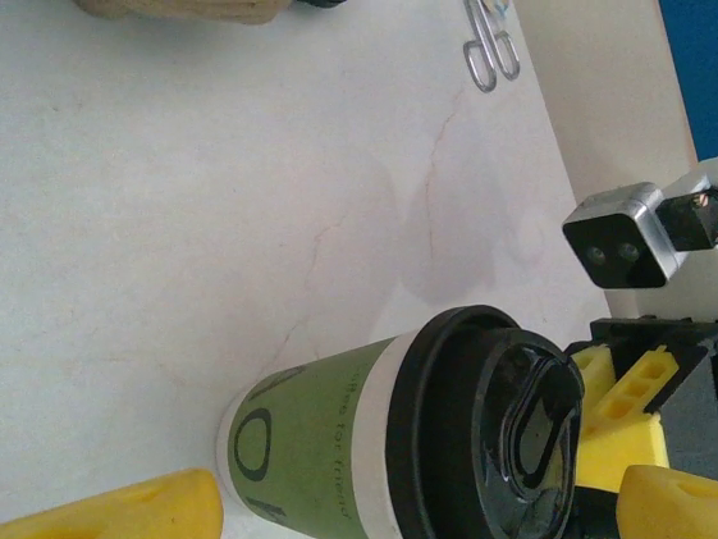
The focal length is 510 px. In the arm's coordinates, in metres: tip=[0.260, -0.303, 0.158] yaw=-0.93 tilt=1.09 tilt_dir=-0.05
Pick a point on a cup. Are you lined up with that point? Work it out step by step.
Cup: pixel (346, 455)
Going straight down, the gripper lands at: (114, 481)
Offset right in the picture ≈ 0.026 m
Offset up in the picture ≈ 0.008 m
Picture right, in the arm's axes = (cos(yaw), sin(yaw)) = (cos(-0.93), sin(-0.93)) = (0.598, -0.802)
Picture up, in the arm's axes = (-sin(yaw), cos(yaw)) = (0.802, 0.598)
Move = offset right * picture right + offset up * picture up = 0.026 * (0.598, -0.802) + 0.008 * (0.802, 0.598) = (0.022, -0.016) m
New position = tip + move = (0.260, -0.303) + (0.022, -0.016) = (0.282, -0.319) m
Length of the move = sqrt(0.022^2 + (-0.016)^2) = 0.027 m
Lined up (within 0.02 m)? 0.027 >= 0.02, so no
